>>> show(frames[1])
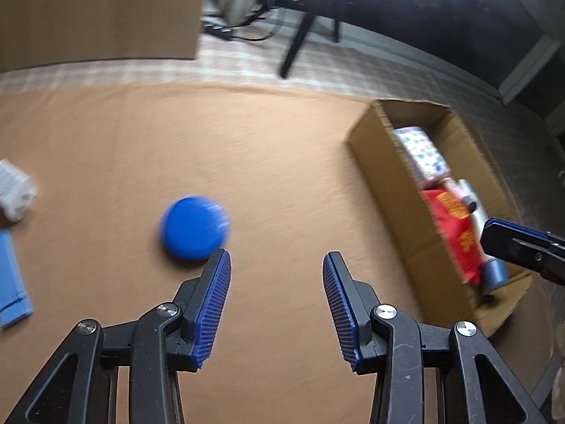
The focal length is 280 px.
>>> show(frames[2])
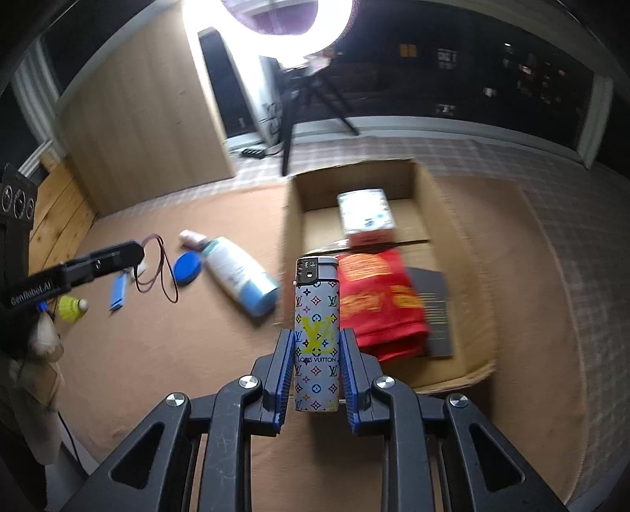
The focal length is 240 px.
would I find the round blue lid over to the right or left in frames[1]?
left
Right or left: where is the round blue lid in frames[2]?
left
